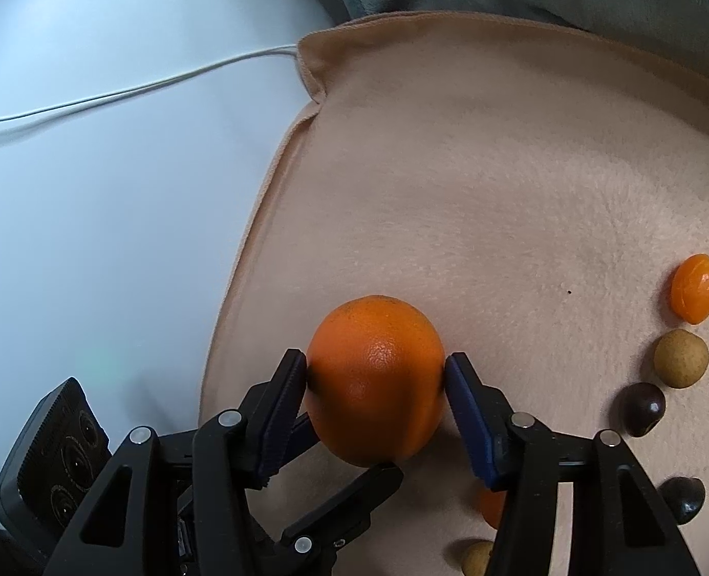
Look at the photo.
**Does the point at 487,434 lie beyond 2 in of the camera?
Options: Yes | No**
Yes

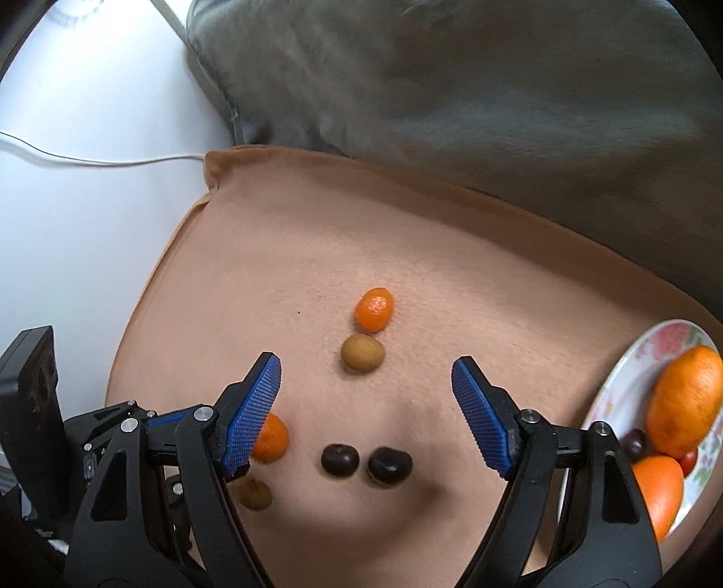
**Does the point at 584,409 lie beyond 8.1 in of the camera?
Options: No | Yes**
No

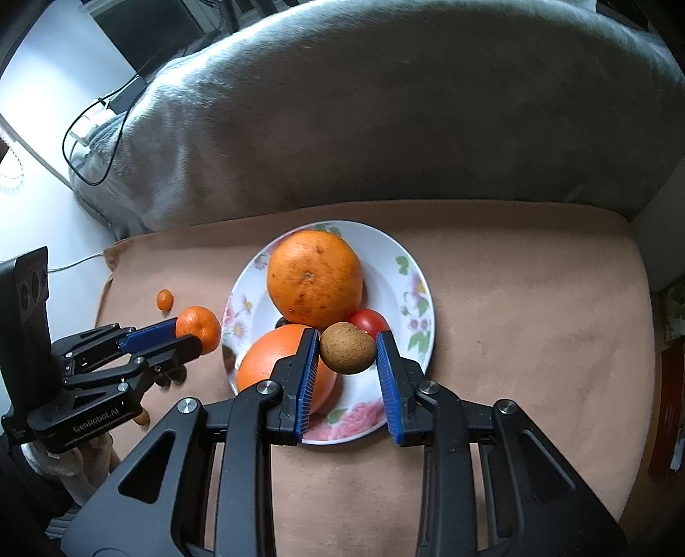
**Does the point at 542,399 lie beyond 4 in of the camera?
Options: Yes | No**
Yes

